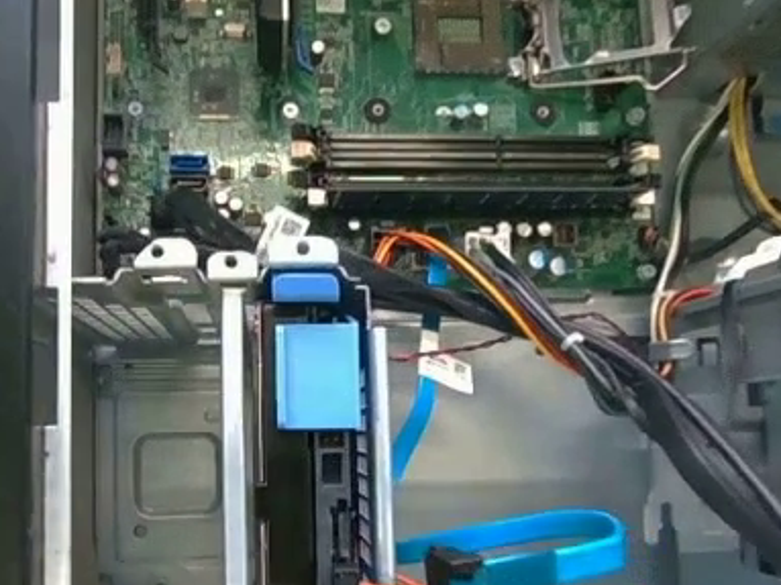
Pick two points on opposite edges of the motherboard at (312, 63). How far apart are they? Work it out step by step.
Actual size ≈ 24.1 cm
Edges: (105, 59), (661, 70)
Size in the image = sqrt((661 - 105)^2 + (70 - 59)^2) = 556 px
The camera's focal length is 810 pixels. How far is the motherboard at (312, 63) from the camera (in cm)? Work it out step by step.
Distance = focal length * actual size / size in the image = 810 * 24.1 / 556 = 35.1 cm
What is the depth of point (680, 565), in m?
0.34
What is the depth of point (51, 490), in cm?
18.3
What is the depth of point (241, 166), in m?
0.35
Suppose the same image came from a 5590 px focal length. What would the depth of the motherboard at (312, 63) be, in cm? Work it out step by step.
Distance = focal length * actual size / size in the image = 5590 * 24.1 / 556 = 242.3 cm
